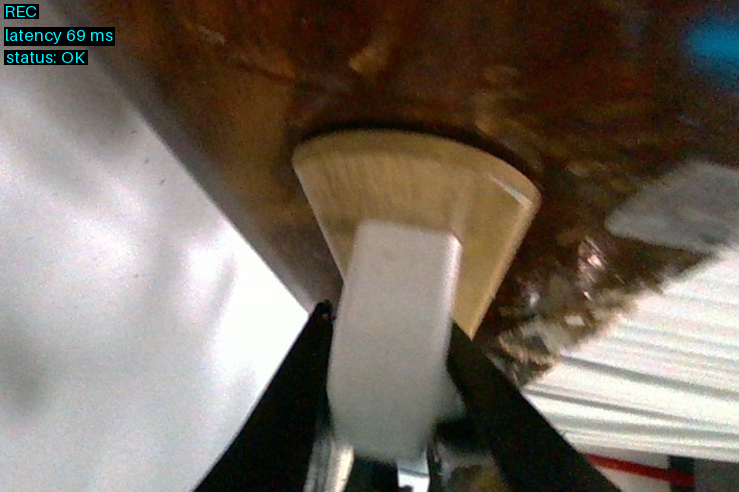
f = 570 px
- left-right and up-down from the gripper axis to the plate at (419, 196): Right by 0.004 m and up by 0.034 m.
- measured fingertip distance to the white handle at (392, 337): 0.029 m.
